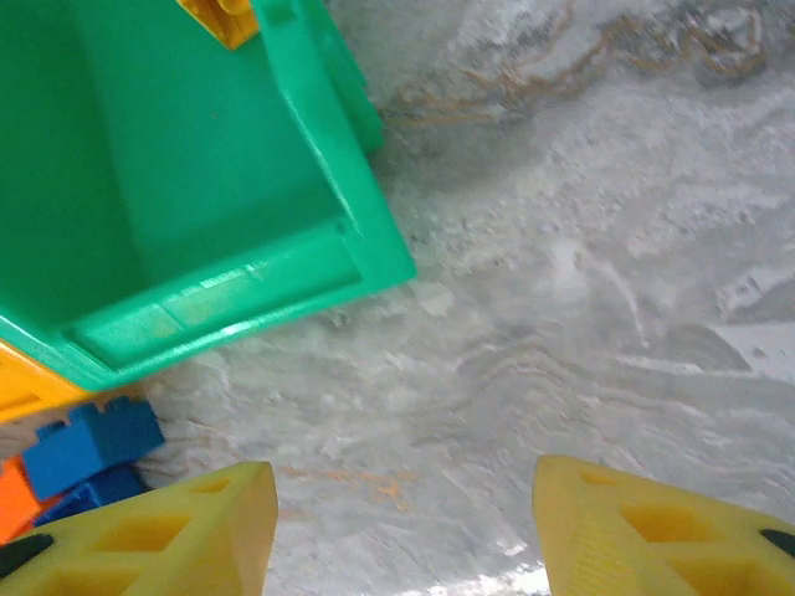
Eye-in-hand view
**Roughly how far is the blue lego seen at column 97, row 441 from the green bin seen at column 191, row 199 in the actual scene? Report lengths in mm.**
95 millimeters

**how wide the blue lego seen at column 97, row 441 is? Report lengths in mm.**
25 millimeters

**From the camera, how far is the blue lego seen at column 97, row 441? Report lengths in mm.**
168 millimeters

**From this vantage point, how far off is the green bin? Report lengths in mm.**
191 millimeters

